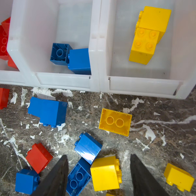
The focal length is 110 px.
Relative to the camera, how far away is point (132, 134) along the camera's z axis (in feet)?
0.622

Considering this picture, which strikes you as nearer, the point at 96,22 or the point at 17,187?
the point at 96,22

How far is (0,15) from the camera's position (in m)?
0.234

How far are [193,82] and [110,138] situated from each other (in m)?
0.142

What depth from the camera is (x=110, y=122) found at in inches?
6.99

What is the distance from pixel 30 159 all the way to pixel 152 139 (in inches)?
8.82

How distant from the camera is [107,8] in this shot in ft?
0.421

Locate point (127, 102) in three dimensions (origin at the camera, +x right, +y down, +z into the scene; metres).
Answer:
(0.053, 0.008, 0.195)

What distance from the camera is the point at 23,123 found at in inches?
9.24

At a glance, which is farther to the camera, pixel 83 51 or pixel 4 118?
pixel 4 118

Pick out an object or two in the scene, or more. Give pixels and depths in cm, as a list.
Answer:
- upturned blue oblong brick [78, 178]: 18.3 cm
- yellow brick [105, 173]: 16.4 cm

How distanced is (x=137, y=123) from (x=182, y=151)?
78mm

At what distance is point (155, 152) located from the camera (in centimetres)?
18.0

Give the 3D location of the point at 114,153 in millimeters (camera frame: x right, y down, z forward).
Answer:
(29, 91, 194)

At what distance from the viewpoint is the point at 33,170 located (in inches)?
8.73

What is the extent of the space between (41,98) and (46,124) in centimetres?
6.3

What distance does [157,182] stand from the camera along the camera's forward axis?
0.063m

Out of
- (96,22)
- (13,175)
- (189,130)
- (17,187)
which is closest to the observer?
(96,22)
